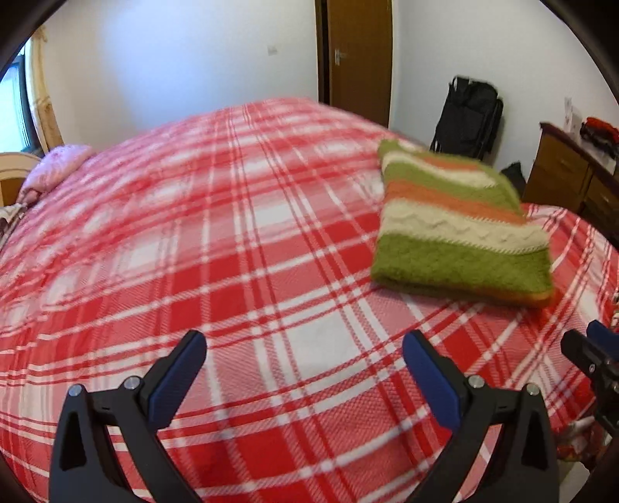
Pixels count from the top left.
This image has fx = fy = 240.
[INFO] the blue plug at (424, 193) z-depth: No blue plug in this image
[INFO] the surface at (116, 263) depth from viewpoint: 0.218 m
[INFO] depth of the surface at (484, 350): 0.139 m
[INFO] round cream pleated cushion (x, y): Round cream pleated cushion not found
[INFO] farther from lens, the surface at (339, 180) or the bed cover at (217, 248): The surface at (339, 180)
